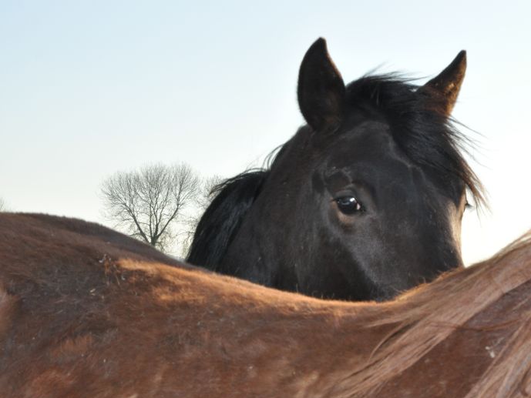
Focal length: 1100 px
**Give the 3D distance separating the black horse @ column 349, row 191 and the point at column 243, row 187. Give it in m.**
About 0.31 m

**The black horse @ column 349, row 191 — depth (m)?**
About 2.22 m

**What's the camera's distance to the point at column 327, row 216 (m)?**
About 2.24 m

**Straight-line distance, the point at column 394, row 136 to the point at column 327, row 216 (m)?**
About 0.22 m

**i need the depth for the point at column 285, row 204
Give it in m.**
About 2.31 m

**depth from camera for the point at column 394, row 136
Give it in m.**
About 2.29 m

